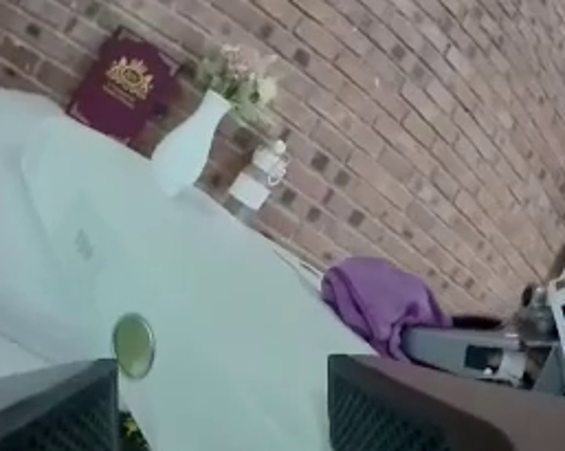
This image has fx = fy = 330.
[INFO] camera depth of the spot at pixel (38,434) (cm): 5
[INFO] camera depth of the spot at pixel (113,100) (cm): 59
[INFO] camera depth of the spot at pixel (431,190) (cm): 94
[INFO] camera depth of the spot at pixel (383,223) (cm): 93
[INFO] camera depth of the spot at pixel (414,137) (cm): 87
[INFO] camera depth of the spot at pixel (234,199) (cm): 71
